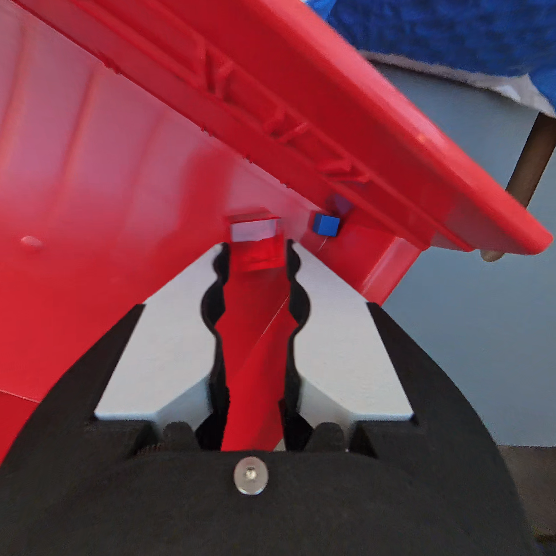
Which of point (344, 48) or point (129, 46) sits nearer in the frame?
point (344, 48)

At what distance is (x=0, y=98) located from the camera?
0.382 ft

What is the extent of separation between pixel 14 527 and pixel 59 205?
0.435ft

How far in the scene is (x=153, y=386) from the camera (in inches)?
2.68

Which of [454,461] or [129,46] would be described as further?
[129,46]

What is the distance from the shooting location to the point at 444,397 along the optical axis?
6.9 cm

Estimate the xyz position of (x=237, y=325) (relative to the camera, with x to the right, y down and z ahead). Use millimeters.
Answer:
(-25, 28, 176)

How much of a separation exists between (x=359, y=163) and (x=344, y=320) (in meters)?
0.045

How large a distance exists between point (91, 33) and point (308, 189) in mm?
102

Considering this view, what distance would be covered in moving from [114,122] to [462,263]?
0.215m

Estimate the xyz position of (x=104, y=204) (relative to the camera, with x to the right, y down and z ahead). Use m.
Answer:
(-0.086, -0.036, 0.139)

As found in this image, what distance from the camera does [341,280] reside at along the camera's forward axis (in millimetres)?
106

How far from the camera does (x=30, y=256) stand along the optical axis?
5.49 inches

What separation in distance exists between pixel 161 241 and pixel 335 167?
10.1 centimetres

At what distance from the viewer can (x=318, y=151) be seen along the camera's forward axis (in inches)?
3.60

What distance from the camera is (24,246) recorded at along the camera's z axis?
137mm

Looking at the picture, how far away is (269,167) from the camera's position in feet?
0.462

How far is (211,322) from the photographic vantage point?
0.329 ft

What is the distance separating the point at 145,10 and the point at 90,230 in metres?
0.107

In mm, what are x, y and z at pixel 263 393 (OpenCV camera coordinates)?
(-8, 61, 155)
